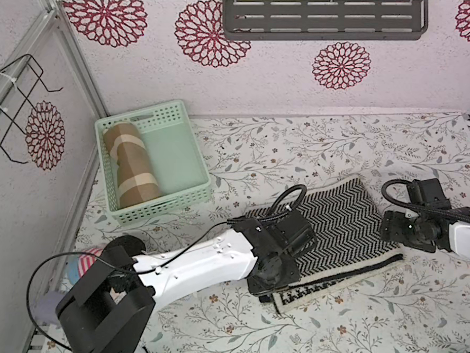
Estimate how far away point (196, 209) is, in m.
1.032
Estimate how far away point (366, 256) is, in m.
0.912
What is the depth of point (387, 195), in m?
0.785
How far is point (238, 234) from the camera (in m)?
0.599
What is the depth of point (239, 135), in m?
1.193
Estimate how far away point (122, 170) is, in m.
1.045
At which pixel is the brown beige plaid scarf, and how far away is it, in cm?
(137, 181), 100.3 cm
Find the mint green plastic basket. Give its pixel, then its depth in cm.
(151, 162), 116.0 cm
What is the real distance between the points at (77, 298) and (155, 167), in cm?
69.1
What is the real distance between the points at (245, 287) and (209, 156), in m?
0.405
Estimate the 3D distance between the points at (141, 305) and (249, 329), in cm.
47.0
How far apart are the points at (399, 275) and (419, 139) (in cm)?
44.8
